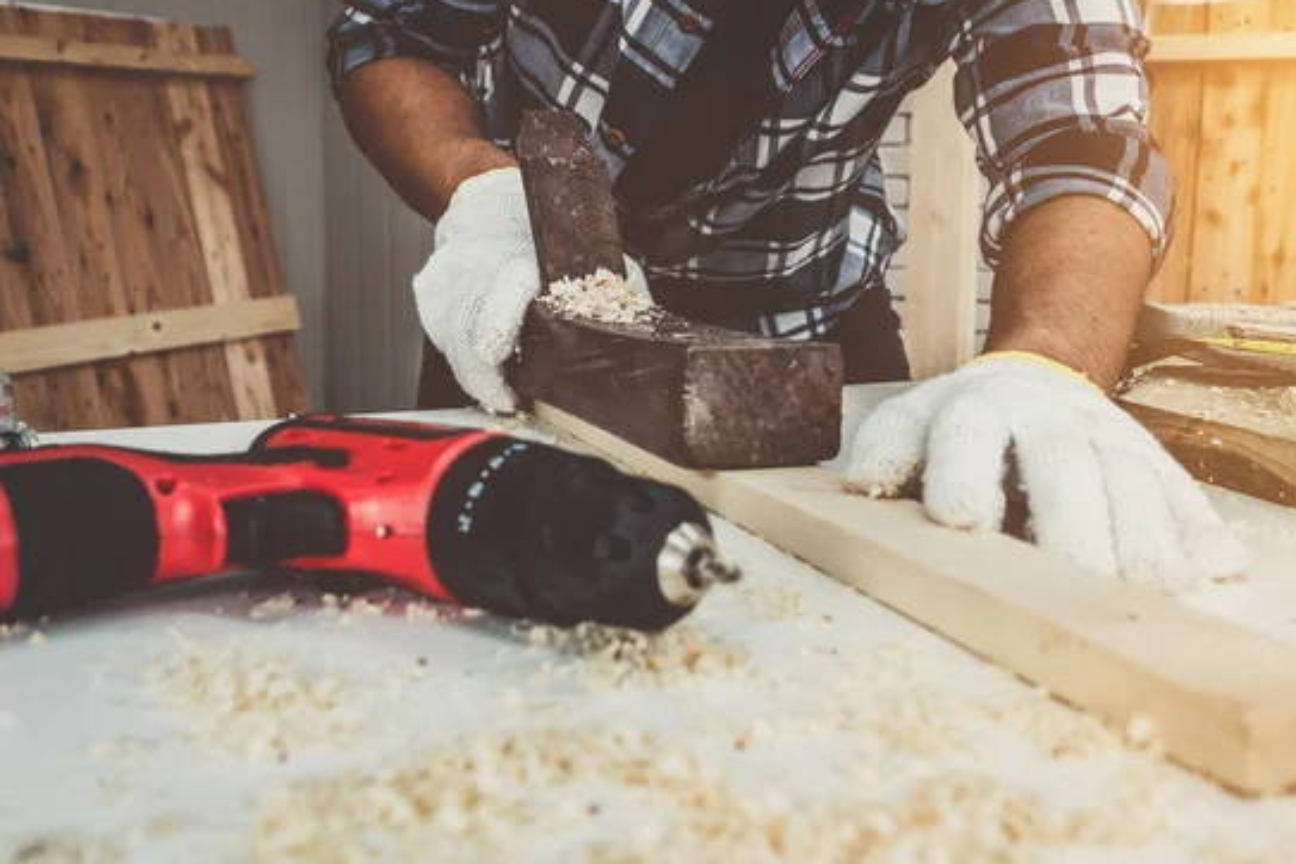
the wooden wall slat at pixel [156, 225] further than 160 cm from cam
yes
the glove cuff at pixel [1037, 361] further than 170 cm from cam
no
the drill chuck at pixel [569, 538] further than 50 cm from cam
yes
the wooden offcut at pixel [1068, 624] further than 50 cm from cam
yes
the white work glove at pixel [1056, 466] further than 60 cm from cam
yes
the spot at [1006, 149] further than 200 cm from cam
no
